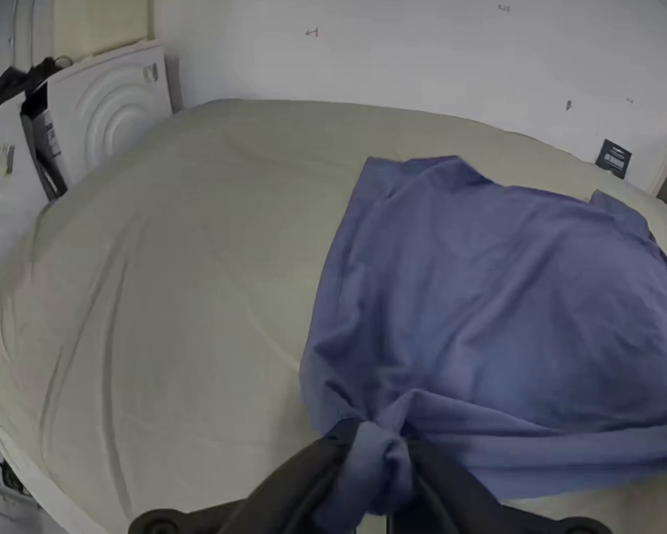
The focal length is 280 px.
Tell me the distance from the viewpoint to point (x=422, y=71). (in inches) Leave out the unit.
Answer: 32.6
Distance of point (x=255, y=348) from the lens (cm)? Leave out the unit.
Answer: 21.2
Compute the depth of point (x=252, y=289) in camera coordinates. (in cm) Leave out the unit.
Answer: 25.3
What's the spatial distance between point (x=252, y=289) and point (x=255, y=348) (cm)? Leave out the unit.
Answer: 6.0
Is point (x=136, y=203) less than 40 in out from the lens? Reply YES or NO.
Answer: YES
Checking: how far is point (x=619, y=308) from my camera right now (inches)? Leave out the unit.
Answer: 8.2
